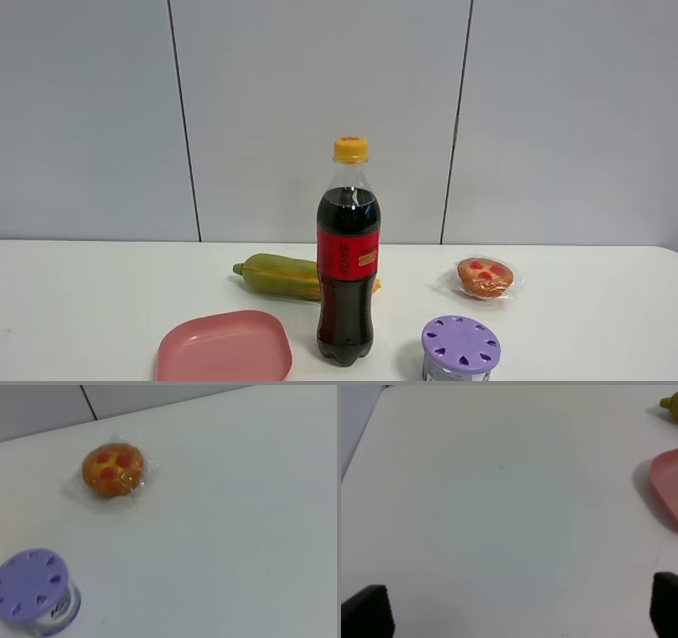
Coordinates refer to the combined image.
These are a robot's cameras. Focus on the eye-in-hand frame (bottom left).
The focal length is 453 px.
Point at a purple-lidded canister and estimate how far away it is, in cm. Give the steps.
Pixel: (32, 592)
Edge pixels: (12, 557), (53, 634)
Span in pixels = sqrt((53 - 12)^2 + (634 - 557)^2) = 87 px
Physical span ≈ 8.8 cm
Distance from the camera = focal length * physical span / span in pixels = 453 * 8.8 / 87 = 45.8 cm
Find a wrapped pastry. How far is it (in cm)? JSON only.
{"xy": [111, 469], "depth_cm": 56.0}
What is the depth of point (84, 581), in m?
0.504
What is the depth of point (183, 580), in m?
0.487
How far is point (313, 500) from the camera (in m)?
0.530
